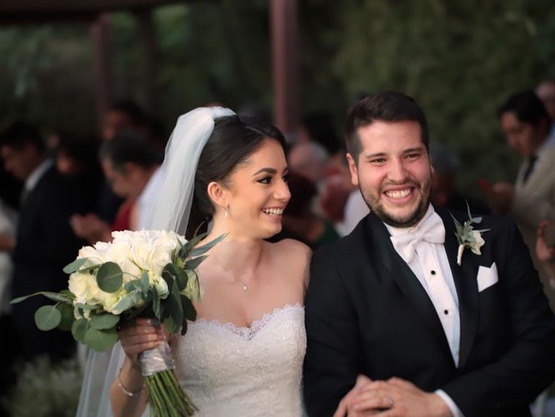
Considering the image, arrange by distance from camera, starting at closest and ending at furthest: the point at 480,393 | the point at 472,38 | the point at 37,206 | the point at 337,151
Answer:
the point at 480,393, the point at 37,206, the point at 337,151, the point at 472,38

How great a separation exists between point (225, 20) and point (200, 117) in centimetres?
1320

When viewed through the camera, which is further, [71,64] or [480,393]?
[71,64]

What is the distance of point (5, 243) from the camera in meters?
7.80

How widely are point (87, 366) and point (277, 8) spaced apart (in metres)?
4.77

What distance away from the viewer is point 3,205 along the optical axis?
800 cm

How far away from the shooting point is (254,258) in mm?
3765

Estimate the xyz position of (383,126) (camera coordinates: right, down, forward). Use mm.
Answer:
(315, -244, 3241)

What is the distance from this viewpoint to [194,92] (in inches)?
722

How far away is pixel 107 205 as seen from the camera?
729 centimetres

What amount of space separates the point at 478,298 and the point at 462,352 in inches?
6.6

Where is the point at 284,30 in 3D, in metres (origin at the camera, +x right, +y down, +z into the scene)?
(0.05, -1.34, 8.24)

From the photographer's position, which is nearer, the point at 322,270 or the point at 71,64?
the point at 322,270

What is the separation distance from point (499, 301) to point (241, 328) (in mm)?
881

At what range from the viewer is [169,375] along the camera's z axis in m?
3.25

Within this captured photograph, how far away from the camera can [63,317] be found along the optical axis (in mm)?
3204

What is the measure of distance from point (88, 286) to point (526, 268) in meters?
1.30

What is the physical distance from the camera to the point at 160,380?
3.24 meters

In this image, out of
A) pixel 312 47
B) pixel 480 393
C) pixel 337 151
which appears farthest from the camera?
pixel 312 47

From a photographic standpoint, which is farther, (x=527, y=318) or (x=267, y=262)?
(x=267, y=262)

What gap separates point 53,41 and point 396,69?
832 cm

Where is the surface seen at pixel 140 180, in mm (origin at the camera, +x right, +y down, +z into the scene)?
(-816, -164, 6479)

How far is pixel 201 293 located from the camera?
3.42m
